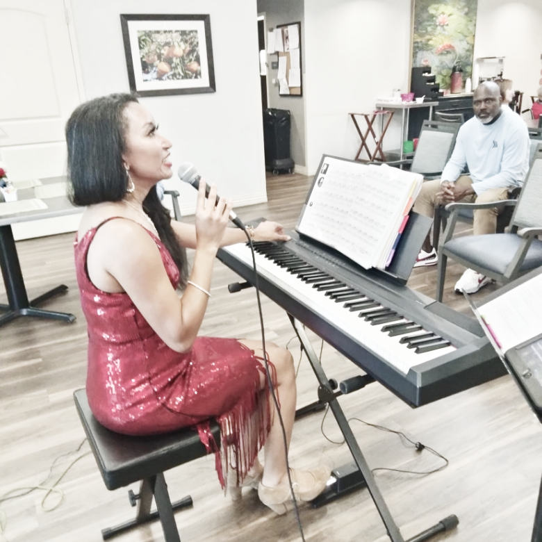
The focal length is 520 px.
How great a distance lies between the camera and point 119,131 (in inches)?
47.9

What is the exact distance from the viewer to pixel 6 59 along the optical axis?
4.22 meters

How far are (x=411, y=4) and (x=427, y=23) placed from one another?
358 mm

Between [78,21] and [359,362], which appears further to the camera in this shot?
[78,21]

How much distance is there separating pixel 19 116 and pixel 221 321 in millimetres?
2792

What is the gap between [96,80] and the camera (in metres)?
4.61

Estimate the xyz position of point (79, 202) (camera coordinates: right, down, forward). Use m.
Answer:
(-0.47, -0.17, 1.28)

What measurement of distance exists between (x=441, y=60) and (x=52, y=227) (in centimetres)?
588

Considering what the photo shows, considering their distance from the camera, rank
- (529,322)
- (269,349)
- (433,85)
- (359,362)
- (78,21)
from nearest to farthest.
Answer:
(529,322), (359,362), (269,349), (78,21), (433,85)

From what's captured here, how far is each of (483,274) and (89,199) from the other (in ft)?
6.56

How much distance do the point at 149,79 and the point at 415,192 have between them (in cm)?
407

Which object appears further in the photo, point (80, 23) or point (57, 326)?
point (80, 23)

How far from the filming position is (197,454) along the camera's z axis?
1.28 meters

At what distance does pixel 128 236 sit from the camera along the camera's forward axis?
3.78ft

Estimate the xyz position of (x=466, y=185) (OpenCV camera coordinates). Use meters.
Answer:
(1.33, -0.58, 3.52)

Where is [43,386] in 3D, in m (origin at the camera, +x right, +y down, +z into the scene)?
(-1.08, 0.55, 2.47)

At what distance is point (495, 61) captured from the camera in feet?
26.6

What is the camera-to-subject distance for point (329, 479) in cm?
173

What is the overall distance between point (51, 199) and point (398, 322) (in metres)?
2.43

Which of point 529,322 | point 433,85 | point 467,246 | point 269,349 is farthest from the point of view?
point 433,85

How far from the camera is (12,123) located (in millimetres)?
4379

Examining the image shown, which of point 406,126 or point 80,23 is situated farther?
point 406,126

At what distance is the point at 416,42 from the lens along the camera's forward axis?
7242 mm
